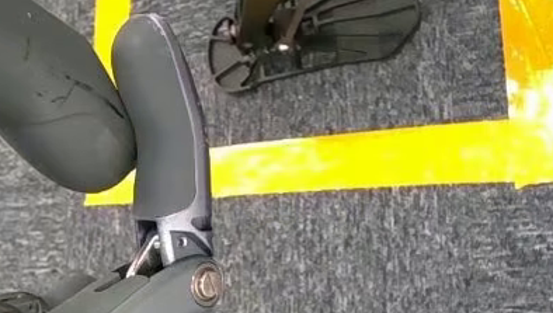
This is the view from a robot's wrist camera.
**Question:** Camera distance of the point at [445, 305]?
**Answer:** I'd say 26.1 inches.

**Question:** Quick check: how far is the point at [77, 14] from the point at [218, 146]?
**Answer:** Around 14.5 inches.

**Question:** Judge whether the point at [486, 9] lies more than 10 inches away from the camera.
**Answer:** Yes.

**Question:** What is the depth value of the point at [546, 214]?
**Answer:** About 25.8 inches from the camera.

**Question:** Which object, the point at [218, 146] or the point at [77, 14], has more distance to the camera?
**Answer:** The point at [77, 14].

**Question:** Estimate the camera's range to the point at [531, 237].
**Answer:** I'd estimate 25.7 inches.

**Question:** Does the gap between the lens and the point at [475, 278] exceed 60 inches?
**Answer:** No.

